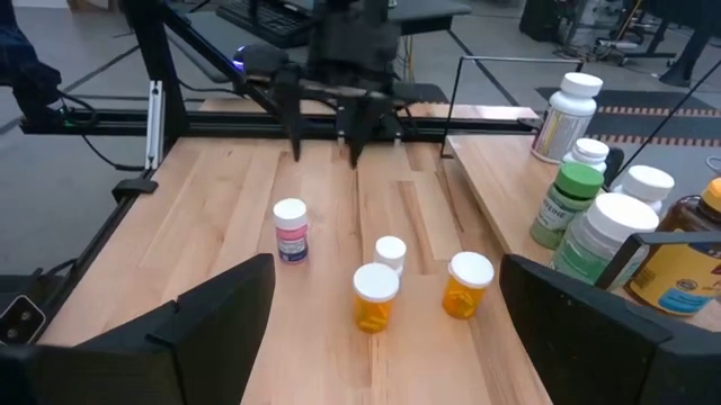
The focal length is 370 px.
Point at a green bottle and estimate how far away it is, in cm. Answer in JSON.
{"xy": [575, 189], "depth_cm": 39.5}
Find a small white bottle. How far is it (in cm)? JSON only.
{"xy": [571, 102], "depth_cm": 53.8}
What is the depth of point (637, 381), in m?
0.06
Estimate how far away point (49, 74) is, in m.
0.64
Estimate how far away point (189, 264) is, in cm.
45.3
